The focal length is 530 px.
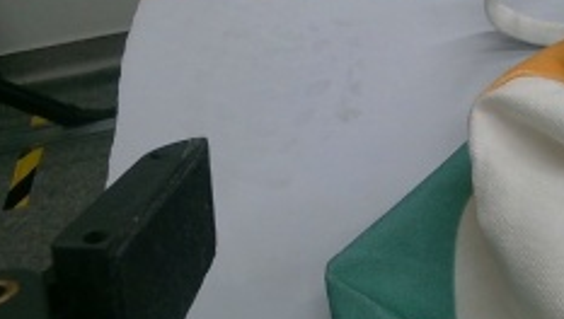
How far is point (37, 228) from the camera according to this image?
1.117 m

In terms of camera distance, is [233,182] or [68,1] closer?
[233,182]

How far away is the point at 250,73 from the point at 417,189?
0.157 meters

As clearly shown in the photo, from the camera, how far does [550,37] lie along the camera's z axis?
28.2 cm

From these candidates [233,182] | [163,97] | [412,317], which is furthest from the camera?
[163,97]

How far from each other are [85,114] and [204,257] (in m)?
1.287

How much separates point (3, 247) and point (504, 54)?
1.067 meters

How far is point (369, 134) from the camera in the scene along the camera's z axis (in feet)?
0.838

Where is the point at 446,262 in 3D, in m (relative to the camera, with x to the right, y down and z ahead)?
(0.052, 0.033, 0.162)

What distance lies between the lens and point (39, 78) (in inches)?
59.74

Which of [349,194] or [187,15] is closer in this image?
[349,194]

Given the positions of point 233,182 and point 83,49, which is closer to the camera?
point 233,182

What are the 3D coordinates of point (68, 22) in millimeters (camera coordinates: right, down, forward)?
(-553, -361, 1444)

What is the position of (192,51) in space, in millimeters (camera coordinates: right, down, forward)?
(-54, -67, 334)

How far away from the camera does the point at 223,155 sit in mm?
261

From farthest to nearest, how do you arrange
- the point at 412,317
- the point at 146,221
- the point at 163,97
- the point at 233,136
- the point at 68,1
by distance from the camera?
1. the point at 68,1
2. the point at 163,97
3. the point at 233,136
4. the point at 412,317
5. the point at 146,221

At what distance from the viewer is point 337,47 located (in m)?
0.314

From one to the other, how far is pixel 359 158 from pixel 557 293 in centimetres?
12.8

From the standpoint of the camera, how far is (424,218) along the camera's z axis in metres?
0.170

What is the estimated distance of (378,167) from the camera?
0.239 meters

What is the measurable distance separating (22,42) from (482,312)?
1.545 m

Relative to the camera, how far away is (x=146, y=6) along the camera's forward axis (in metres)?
0.387

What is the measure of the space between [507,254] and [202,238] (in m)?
0.090
